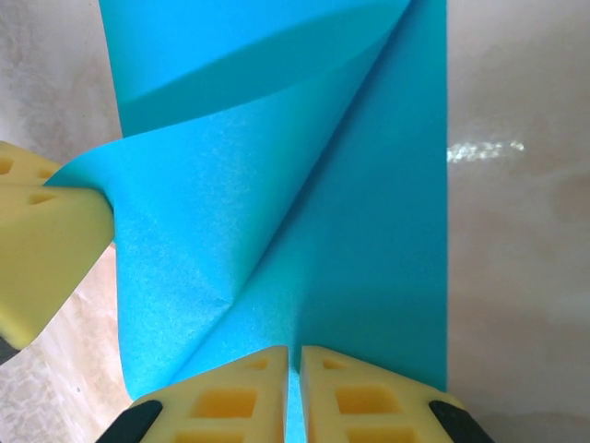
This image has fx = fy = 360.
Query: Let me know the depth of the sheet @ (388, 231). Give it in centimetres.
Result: 7.0 centimetres
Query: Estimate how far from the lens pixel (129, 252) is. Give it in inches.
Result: 4.5 inches
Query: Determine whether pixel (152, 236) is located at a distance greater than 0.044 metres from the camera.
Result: yes
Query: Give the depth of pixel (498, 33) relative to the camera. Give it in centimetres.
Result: 5.3 centimetres
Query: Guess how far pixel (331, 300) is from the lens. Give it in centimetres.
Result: 8.1 centimetres
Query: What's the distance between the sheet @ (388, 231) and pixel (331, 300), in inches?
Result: 0.8 inches
